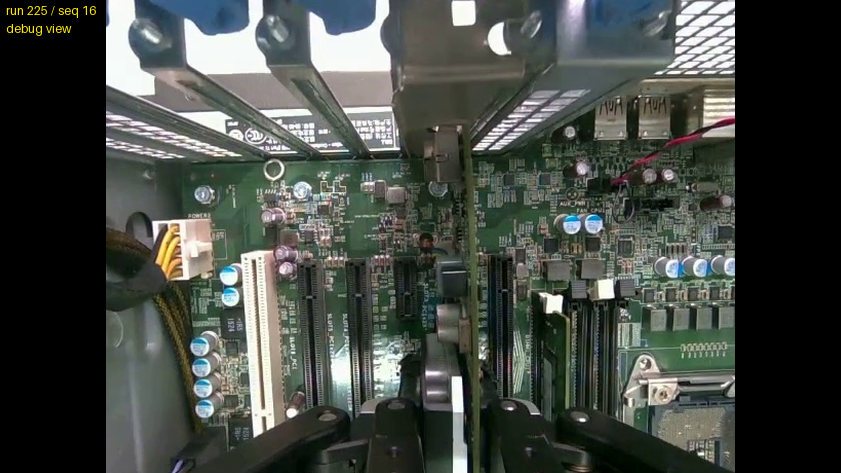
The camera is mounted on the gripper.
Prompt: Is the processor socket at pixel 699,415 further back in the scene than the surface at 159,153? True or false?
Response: true

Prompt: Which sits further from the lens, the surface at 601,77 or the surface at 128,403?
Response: the surface at 128,403

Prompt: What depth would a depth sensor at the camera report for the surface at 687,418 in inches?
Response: 7.2 inches

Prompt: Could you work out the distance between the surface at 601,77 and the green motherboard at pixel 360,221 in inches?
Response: 4.7 inches

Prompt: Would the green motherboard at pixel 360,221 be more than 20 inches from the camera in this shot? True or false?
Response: false

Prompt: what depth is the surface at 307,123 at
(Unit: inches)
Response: 6.9 inches

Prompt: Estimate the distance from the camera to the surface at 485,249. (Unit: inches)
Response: 7.0 inches

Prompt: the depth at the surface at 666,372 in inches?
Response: 7.2 inches

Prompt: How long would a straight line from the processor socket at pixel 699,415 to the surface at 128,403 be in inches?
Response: 9.4 inches

